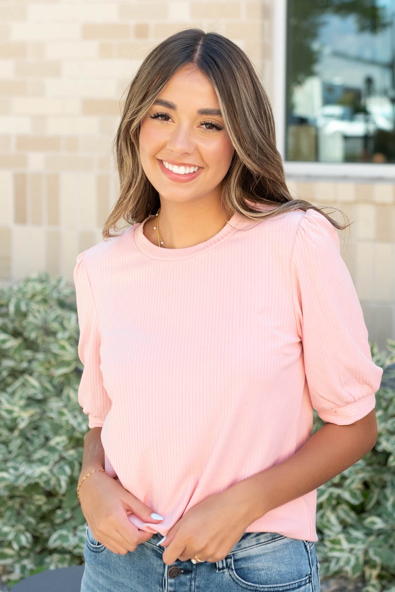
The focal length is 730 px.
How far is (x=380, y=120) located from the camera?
3.88m

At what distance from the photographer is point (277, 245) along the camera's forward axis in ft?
4.74

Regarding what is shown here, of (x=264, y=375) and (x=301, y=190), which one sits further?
(x=301, y=190)

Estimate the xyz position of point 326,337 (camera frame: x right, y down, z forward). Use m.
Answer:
(0.24, 0.08, 1.37)

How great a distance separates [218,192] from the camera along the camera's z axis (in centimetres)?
165

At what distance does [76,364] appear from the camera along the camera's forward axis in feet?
10.9

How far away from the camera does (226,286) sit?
1471 millimetres

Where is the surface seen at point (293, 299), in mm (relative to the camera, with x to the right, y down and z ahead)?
(186, 7, 1414)

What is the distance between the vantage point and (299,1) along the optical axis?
3.85 metres

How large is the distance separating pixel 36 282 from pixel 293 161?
5.02ft

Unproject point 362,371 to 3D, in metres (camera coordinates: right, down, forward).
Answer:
(0.32, 0.14, 1.40)

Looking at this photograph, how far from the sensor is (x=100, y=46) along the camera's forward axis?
3934 mm

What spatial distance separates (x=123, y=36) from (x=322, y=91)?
111 cm

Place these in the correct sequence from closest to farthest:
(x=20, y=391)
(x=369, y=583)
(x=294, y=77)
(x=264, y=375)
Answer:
(x=264, y=375), (x=369, y=583), (x=20, y=391), (x=294, y=77)

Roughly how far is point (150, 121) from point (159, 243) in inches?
10.8

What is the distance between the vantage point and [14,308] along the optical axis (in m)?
3.61

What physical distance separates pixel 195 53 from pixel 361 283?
2384 mm

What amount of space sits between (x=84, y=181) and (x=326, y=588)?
2.44 meters

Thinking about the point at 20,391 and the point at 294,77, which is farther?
the point at 294,77

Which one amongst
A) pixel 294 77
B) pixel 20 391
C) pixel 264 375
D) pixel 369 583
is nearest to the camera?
pixel 264 375

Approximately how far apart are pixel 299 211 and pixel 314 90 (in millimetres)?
2641

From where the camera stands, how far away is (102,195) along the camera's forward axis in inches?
160

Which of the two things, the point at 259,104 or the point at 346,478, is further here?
the point at 346,478
